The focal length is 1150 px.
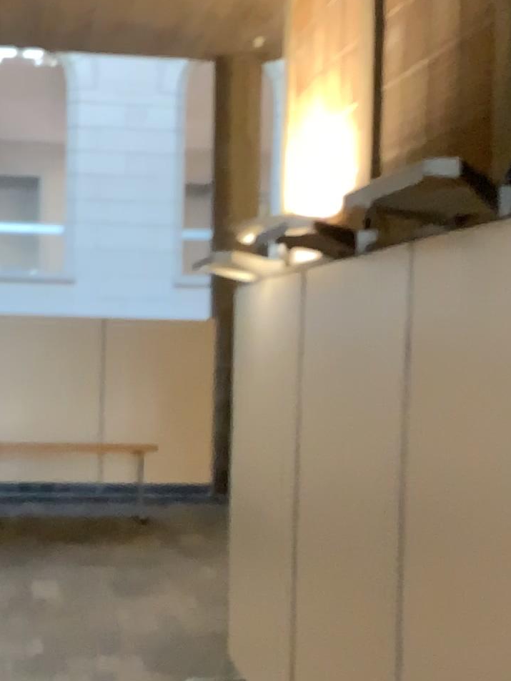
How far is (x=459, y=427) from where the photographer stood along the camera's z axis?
9.38ft

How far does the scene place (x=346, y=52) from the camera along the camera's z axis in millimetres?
4713

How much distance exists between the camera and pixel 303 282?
14.2 feet

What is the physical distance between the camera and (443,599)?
291 centimetres

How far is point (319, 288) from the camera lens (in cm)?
410

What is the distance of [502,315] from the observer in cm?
267

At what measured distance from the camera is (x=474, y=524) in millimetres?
2744

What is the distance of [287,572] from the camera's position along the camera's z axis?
4427 mm

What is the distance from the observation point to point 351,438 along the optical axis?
3664 millimetres
